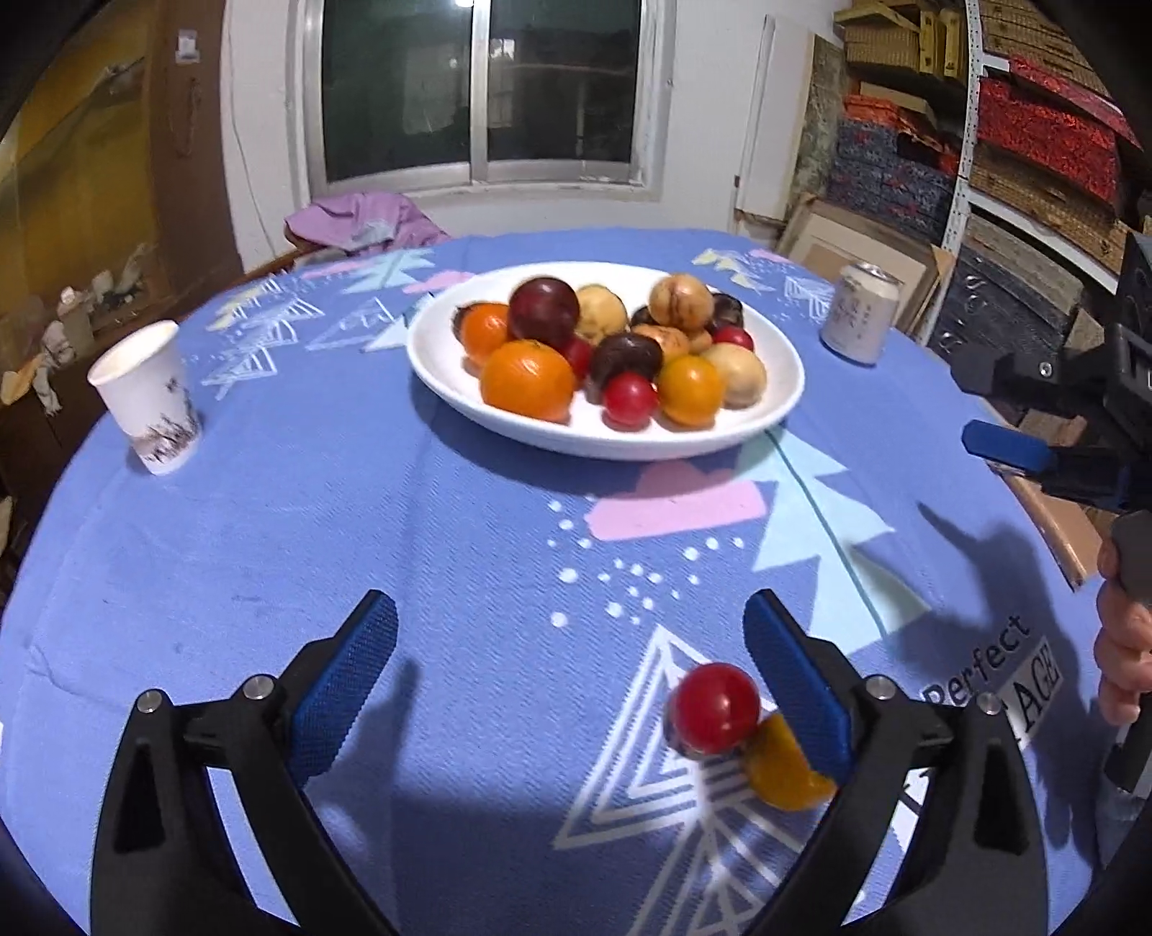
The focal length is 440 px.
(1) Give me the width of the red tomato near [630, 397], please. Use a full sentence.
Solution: The estimated width of the red tomato near [630, 397] is 1.1 in.
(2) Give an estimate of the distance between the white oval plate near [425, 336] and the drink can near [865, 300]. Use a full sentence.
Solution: The white oval plate near [425, 336] and the drink can near [865, 300] are 14.2 in apart.
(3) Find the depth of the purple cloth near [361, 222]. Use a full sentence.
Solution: The camera is separated from the purple cloth near [361, 222] by 33.9 in.
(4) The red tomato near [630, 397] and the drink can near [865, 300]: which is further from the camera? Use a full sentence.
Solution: As for the red tomato near [630, 397] and the drink can near [865, 300], the farther away is the drink can.
